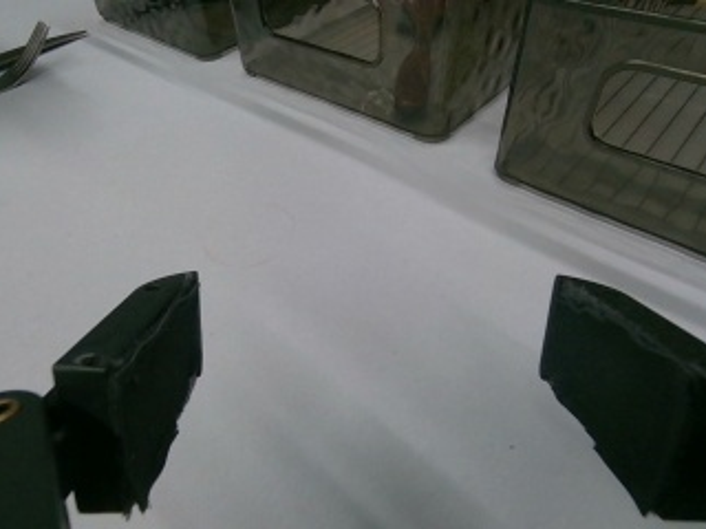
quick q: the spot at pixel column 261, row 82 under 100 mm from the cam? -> no
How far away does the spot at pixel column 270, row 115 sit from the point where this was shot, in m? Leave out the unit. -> 0.265
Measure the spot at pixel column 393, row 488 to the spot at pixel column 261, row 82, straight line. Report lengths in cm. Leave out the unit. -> 24.7
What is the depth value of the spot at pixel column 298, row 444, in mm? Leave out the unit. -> 139
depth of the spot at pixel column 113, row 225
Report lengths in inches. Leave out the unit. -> 8.2
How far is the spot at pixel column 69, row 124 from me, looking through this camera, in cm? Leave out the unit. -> 27.3
